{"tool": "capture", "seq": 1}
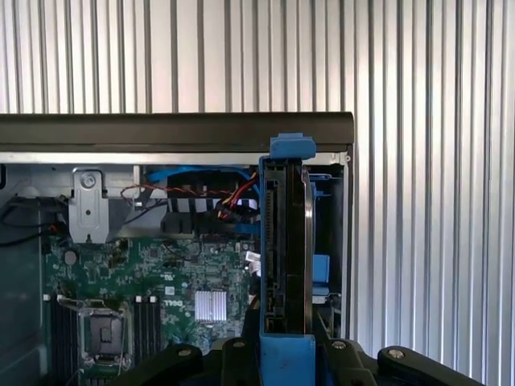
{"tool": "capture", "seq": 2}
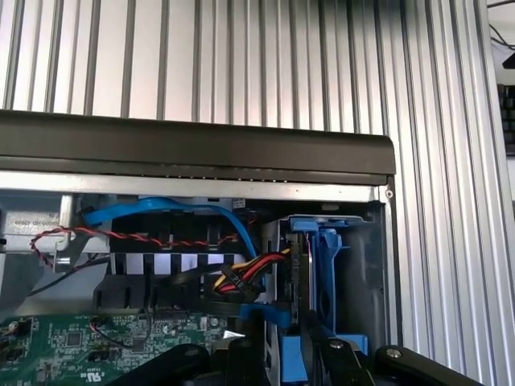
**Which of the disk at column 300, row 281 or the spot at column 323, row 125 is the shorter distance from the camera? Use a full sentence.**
Of the two, the disk at column 300, row 281 and the spot at column 323, row 125, the one nearest the camera is the disk at column 300, row 281.

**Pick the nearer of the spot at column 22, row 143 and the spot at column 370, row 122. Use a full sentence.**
Weighing the spot at column 22, row 143 against the spot at column 370, row 122 for camera distance, the nearer is the spot at column 22, row 143.

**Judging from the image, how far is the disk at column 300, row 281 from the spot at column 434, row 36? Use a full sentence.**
The estimated distance from the spot at column 434, row 36 to the disk at column 300, row 281 is 43.4 centimeters.

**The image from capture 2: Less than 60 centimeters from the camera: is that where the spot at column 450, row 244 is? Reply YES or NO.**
YES

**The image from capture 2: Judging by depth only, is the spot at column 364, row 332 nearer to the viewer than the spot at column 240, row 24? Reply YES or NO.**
YES

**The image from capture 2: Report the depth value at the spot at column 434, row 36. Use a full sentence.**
The estimated depth of the spot at column 434, row 36 from the camera is 44.5 centimeters.

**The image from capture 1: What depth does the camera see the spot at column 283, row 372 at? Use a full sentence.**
Seen from the camera, the spot at column 283, row 372 lies at a depth of 10.9 centimeters.

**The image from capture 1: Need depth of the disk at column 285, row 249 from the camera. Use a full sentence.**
The z-distance from the camera to the disk at column 285, row 249 is 11.6 centimeters.

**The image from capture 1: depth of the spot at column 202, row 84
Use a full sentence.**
The camera is separated from the spot at column 202, row 84 by 46.2 centimeters.

